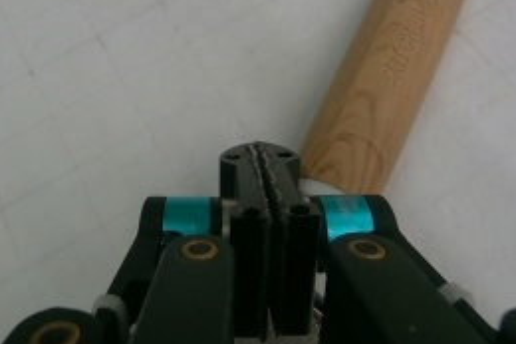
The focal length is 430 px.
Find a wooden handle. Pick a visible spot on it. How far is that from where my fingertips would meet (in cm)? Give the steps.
Where the fingertips would meet: pixel (243, 197), depth ≈ 11.2 cm
Wooden handle: pixel (364, 120), depth ≈ 11.5 cm
Forward = object depth - fingertip depth = 11.5 - 11.2 = 0.3 cm
Right of the fingertips ≈ 3.3 cm
Down from the fingertips ≈ -2.0 cm
Straight-line distance = sqrt(forward^2 + right^2 + down^2) = sqrt(0.3^2 + 3.3^2 + (-2.0)^2) = 3.9 cm
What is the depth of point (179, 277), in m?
0.062
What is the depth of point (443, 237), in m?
0.111
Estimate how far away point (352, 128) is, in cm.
11.4
